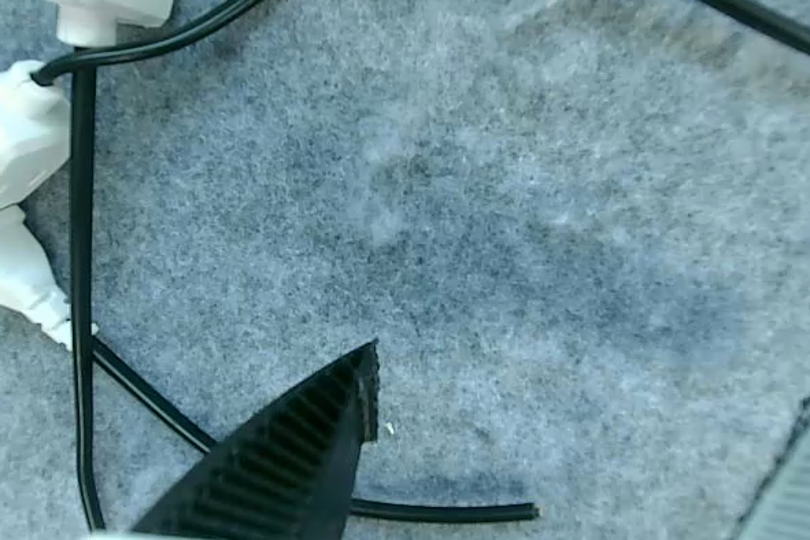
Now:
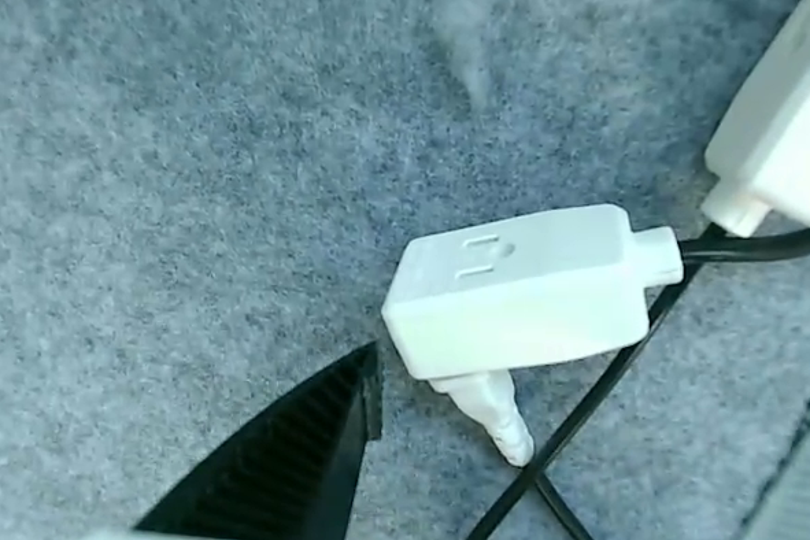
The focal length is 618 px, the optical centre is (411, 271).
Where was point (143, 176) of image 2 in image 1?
out of view
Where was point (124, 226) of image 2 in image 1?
out of view
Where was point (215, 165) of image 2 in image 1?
out of view
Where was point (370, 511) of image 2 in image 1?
[41, 481]
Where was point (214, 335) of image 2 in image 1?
out of view
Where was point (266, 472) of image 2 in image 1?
on the gripper
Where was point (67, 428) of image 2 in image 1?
out of view
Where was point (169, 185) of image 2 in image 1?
out of view
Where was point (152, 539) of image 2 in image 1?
on the gripper
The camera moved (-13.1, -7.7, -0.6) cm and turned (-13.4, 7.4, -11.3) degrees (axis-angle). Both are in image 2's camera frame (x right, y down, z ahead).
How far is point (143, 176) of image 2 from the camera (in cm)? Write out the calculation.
In image 1: out of view, so can't triangulate
Estimated depth ≈ 17.1 cm
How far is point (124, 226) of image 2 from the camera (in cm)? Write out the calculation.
In image 1: out of view, so can't triangulate
Estimated depth ≈ 17.6 cm
